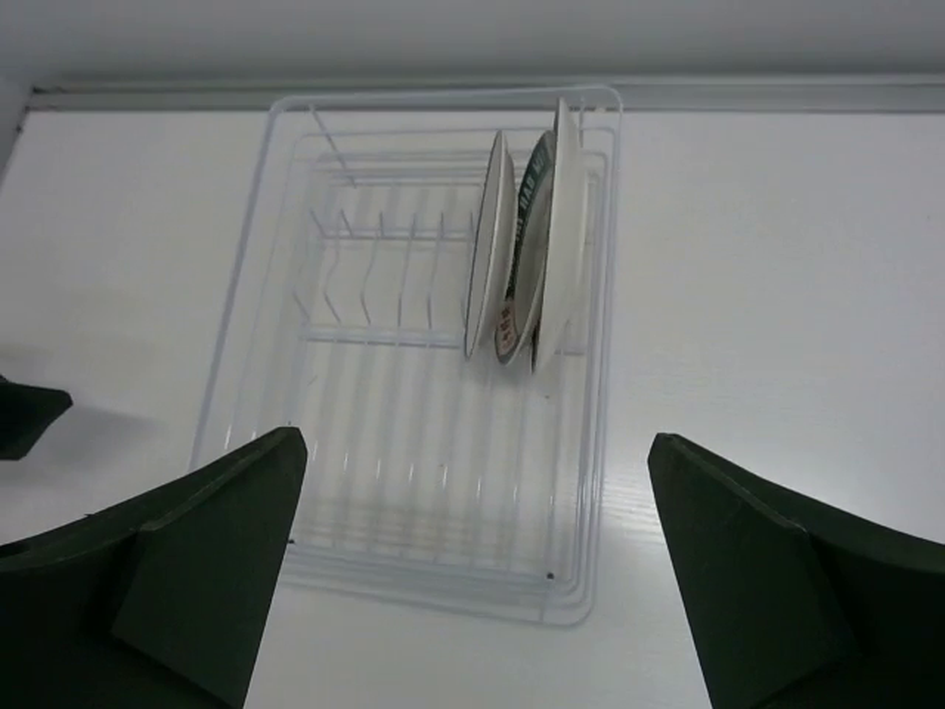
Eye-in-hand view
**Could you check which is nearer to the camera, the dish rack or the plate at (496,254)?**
the plate

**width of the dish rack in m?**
0.379 meters

